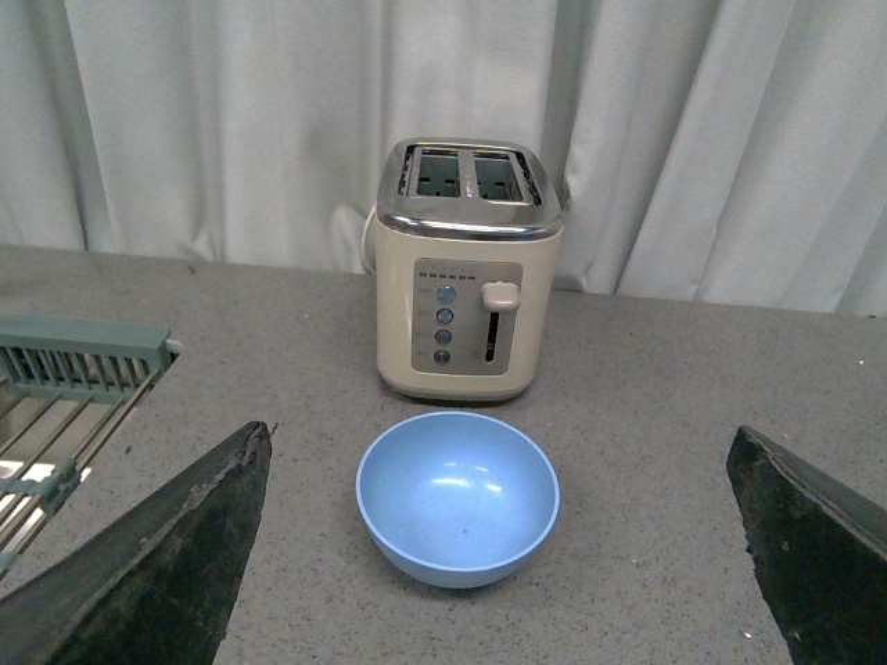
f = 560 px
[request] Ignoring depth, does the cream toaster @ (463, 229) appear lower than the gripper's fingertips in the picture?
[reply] No.
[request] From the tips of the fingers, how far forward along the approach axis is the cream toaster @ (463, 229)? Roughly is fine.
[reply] 32 cm in the pointing direction.
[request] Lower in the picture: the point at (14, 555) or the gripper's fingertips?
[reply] The point at (14, 555) is lower in the picture.
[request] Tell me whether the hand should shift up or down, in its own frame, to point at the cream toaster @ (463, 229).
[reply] Move down.
